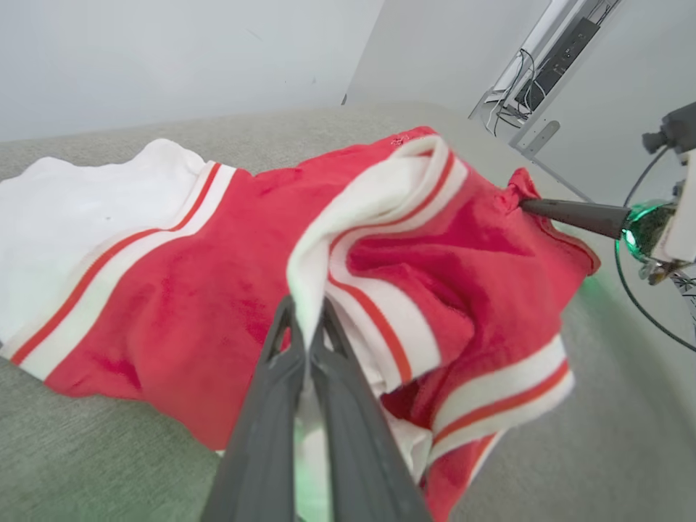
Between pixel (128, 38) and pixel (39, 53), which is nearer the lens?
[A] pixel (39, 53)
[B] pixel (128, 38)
A
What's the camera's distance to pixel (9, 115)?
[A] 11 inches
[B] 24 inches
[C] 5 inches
A
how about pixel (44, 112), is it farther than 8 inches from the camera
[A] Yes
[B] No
A
